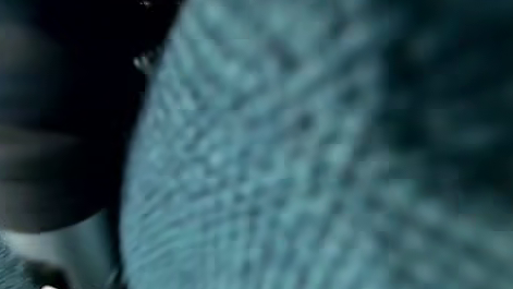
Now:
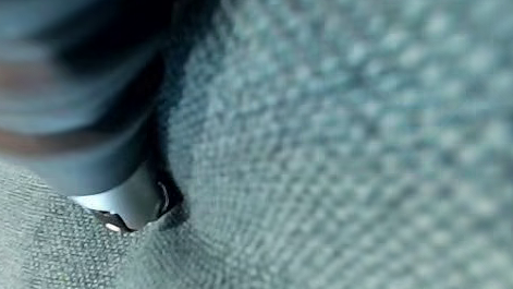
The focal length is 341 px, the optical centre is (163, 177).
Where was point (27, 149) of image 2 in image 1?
moved
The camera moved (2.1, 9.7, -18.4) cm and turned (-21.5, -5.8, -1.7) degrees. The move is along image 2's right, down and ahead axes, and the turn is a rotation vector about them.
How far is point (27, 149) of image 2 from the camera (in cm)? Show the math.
In image 1: it moved, so can't triangulate
Estimated depth ≈ 6.7 cm
